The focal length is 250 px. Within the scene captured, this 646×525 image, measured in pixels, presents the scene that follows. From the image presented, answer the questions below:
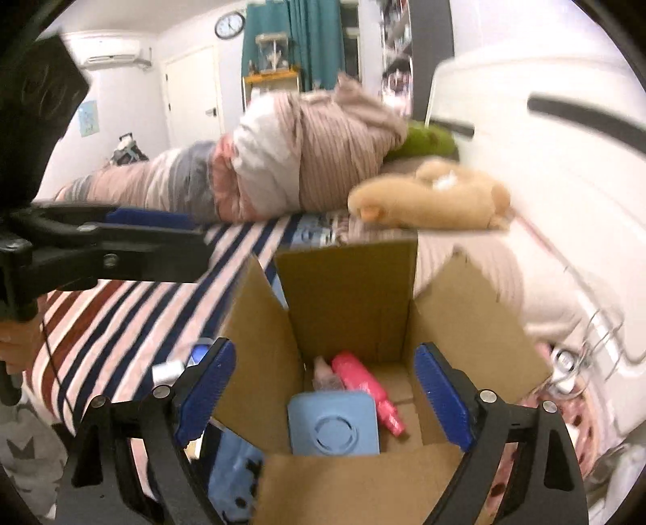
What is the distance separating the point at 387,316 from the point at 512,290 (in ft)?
0.594

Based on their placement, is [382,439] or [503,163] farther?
[503,163]

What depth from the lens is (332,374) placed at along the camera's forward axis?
0.275 metres

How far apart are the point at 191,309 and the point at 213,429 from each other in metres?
0.239

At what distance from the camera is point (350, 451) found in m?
0.178

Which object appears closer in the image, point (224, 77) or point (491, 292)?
point (491, 292)

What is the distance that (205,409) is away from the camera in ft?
0.233

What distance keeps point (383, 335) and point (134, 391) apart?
0.371 meters

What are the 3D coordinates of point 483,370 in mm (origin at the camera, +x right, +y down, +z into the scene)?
(115, 68, 141)

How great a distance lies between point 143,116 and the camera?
204.9cm

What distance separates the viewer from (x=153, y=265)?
0.272ft

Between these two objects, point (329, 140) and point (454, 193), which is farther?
point (329, 140)

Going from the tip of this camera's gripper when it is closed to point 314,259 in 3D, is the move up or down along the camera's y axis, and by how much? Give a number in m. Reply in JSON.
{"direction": "up", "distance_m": 0.051}

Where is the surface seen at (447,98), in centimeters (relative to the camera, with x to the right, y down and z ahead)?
(56.5, -80.2, 80.8)

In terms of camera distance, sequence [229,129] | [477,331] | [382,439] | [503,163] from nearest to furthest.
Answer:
[477,331]
[382,439]
[503,163]
[229,129]

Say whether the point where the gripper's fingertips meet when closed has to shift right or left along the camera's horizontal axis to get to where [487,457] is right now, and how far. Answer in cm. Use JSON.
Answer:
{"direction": "right", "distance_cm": 4.1}

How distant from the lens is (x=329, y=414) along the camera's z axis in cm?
20.4

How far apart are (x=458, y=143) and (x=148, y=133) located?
339.1 cm

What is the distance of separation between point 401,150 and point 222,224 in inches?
23.36

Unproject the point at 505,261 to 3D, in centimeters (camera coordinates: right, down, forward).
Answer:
(26.0, -2.0, 28.4)

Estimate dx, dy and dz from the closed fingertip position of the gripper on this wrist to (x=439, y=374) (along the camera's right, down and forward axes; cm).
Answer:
(4.2, 0.0, -5.1)

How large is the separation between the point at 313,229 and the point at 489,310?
1.717 ft

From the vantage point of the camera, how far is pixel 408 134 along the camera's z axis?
0.644m

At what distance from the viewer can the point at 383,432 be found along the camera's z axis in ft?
0.726

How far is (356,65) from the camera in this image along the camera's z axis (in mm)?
2055

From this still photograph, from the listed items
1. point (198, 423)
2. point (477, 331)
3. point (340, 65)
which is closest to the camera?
point (198, 423)

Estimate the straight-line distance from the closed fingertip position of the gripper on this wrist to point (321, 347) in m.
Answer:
0.163
